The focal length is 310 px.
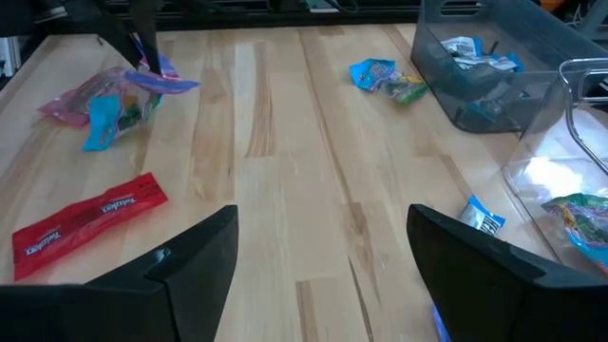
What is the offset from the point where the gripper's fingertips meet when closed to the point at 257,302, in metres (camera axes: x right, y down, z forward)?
(-0.042, 0.076, 0.108)

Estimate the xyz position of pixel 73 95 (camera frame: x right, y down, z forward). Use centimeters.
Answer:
(-26.4, -8.4, 35.4)

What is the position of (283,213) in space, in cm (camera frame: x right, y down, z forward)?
(-1.6, 3.9, 26.7)

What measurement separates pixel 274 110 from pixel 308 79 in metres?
0.077

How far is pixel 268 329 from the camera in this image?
206mm

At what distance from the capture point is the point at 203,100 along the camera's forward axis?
365 millimetres

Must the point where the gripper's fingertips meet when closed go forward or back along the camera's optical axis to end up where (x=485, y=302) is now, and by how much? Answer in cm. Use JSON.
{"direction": "back", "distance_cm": 4.0}

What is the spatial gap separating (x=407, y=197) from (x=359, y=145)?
0.074 m

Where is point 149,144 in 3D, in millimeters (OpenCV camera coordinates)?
(-156, -24, 315)

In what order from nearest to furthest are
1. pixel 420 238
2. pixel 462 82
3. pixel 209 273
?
1. pixel 209 273
2. pixel 420 238
3. pixel 462 82

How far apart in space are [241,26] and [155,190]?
0.325 metres

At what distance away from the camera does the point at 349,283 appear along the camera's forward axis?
22.9 centimetres

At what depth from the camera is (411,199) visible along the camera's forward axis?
0.281 metres

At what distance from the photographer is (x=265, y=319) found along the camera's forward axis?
0.689 ft

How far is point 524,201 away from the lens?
0.924ft

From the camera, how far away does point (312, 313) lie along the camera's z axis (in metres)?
0.214

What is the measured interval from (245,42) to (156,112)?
18.6cm

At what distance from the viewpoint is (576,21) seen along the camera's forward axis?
2348 millimetres

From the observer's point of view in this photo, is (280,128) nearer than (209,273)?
No

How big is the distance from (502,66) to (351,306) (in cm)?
34.6

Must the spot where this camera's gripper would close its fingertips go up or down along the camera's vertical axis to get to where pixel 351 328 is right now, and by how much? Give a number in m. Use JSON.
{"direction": "down", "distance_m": 0.090}

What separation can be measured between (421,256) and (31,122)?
411 millimetres

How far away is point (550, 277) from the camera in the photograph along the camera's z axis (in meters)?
0.061

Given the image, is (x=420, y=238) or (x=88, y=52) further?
(x=88, y=52)

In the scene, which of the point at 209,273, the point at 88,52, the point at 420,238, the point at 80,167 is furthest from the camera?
the point at 88,52

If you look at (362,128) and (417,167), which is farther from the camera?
(362,128)

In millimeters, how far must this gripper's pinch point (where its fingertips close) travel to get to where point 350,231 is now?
155
